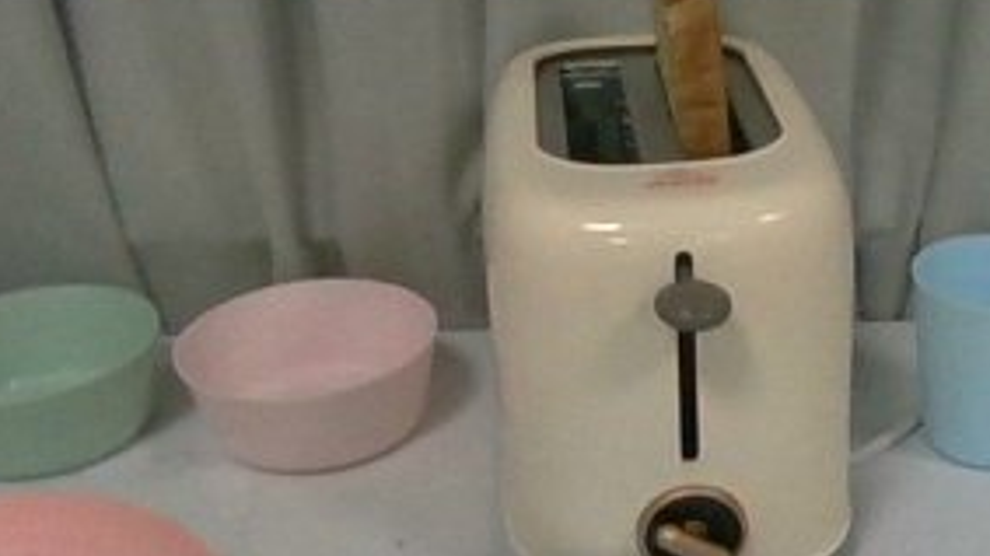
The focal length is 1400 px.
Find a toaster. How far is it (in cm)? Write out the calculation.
Position in the image: (673, 291)
Opposite edges: (491, 311), (851, 311)
Size in pixels = 851 − 491 = 360 px
Physical size ≈ 12.6 cm
Distance from the camera = focal length × physical size / size in pixels = 1400 × 12.6 / 360 = 49.0 cm
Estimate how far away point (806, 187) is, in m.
0.470
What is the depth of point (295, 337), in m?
0.677
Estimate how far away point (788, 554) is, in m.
0.517
